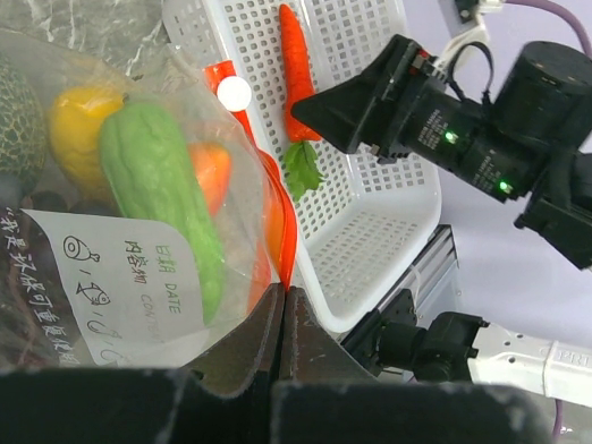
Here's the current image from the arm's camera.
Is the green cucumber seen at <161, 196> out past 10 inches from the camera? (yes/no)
no

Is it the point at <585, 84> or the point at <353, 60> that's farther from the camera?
the point at <353, 60>

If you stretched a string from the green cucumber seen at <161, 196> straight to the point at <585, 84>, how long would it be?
10.6 inches

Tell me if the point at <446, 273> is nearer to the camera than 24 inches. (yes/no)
no

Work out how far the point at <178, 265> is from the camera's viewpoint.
6.4 inches

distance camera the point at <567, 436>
30.6 inches

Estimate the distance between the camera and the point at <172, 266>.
6.4 inches

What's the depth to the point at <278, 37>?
18.9 inches

